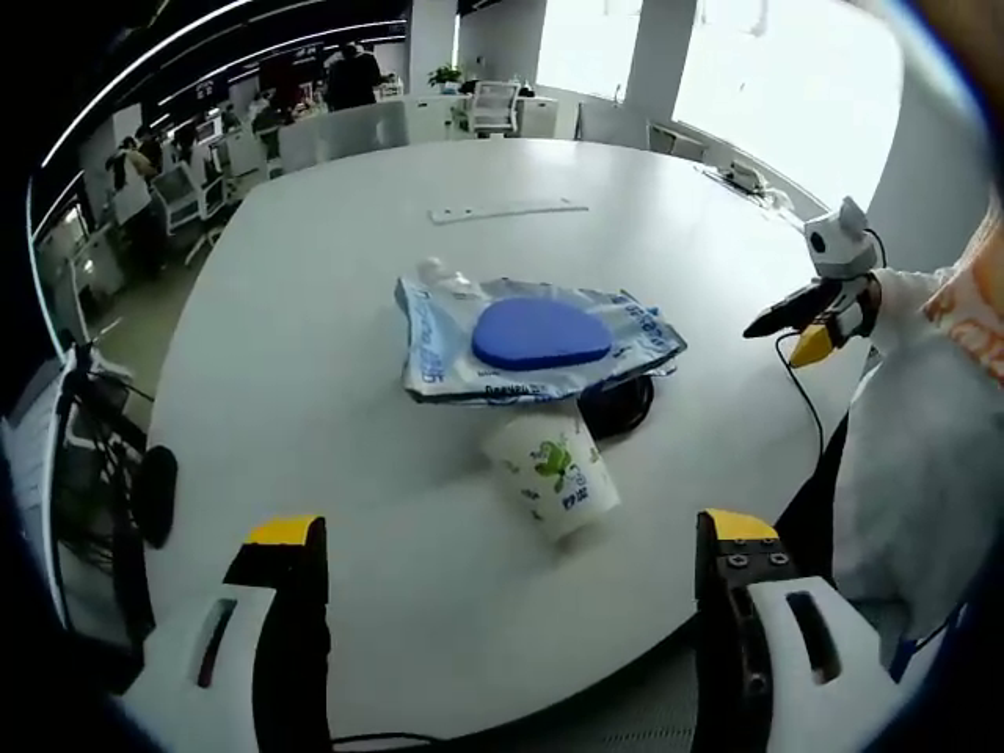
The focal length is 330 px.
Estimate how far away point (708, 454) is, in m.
0.27
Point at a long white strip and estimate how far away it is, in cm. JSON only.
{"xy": [510, 207], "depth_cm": 52.9}
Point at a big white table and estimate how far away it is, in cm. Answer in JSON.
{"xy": [314, 267], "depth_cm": 38.8}
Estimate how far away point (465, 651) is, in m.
0.16
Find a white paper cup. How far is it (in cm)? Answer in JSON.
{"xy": [552, 471], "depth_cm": 19.1}
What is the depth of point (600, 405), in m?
0.28
